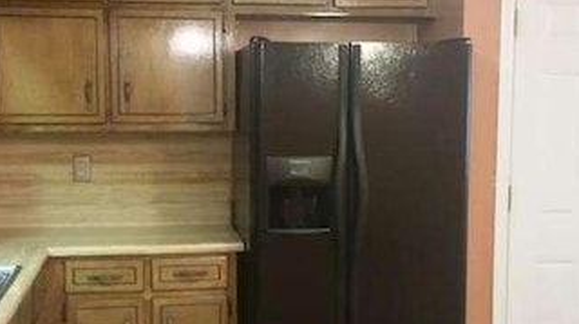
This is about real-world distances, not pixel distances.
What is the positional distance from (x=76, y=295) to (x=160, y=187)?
821mm

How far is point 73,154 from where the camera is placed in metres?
4.32

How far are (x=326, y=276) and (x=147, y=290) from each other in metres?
0.72

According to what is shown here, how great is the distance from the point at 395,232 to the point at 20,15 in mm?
1798

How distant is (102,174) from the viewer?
4339 millimetres

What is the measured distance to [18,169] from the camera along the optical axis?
4.29 metres

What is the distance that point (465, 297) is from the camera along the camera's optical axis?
381cm

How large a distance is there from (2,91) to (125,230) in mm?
805

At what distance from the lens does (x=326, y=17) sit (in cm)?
415

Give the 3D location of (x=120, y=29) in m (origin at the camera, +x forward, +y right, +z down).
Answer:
(4.00, -0.72, -0.56)

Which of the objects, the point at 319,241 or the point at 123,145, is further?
the point at 123,145

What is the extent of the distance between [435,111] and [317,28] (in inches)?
35.5

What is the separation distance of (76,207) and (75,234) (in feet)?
0.84

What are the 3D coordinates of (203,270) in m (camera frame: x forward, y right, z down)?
(3.78, -0.35, 0.44)

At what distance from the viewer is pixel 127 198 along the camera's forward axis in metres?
4.35

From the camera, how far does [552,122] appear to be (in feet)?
12.7

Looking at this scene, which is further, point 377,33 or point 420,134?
point 377,33

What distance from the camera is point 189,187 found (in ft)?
14.4

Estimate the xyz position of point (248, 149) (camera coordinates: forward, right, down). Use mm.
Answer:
(3669, -159, -49)

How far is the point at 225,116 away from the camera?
4.08 m
